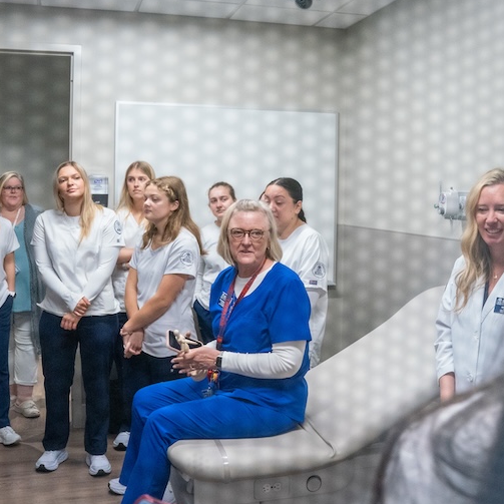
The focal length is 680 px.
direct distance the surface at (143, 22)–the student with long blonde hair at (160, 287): 1.42 meters
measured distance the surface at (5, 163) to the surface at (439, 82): 1.35 meters
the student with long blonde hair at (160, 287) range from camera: 3.27 meters
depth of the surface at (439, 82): 2.14 meters
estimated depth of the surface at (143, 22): 2.28 meters
